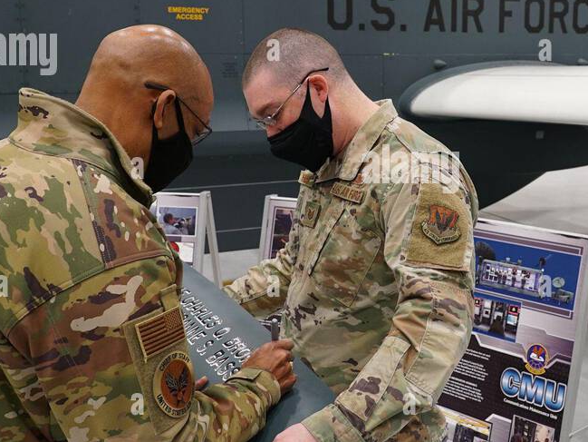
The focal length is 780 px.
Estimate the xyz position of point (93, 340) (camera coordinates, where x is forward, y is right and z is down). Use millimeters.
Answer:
(1415, -337, 205)

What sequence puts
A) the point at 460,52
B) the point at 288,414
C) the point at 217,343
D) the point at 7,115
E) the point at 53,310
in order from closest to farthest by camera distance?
the point at 53,310
the point at 288,414
the point at 217,343
the point at 7,115
the point at 460,52

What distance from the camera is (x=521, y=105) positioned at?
14.2 feet

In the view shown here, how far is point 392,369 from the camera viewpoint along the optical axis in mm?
1748

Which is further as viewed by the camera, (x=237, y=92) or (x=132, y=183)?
(x=237, y=92)

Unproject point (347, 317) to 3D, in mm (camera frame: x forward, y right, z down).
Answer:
(2134, 147, 261)

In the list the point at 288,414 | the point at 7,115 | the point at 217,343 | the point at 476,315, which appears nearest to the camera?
the point at 288,414

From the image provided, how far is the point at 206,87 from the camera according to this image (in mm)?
1711

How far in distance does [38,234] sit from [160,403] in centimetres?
36

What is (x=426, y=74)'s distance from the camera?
529cm

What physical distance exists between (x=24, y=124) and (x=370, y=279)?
36.6 inches

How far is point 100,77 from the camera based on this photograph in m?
1.65

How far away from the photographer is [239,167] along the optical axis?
5.04 metres

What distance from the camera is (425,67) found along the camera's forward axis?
17.3 feet

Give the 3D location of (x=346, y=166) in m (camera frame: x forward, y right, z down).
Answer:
(2.11, 0.14, -0.15)

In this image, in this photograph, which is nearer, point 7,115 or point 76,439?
point 76,439

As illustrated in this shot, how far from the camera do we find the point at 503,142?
5544 millimetres

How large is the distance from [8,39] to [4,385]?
3.27 m

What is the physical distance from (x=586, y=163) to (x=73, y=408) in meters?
5.41

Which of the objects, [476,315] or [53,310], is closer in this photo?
[53,310]

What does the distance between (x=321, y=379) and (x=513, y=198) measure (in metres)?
9.07

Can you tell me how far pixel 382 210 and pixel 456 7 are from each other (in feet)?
12.0

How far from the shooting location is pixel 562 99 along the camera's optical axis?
407 centimetres
